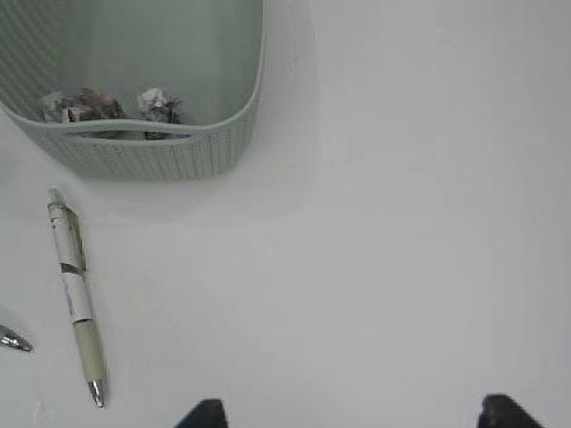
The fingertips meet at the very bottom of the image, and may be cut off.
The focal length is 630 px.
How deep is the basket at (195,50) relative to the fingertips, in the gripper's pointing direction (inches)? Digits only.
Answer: 16.1
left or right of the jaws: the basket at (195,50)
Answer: left
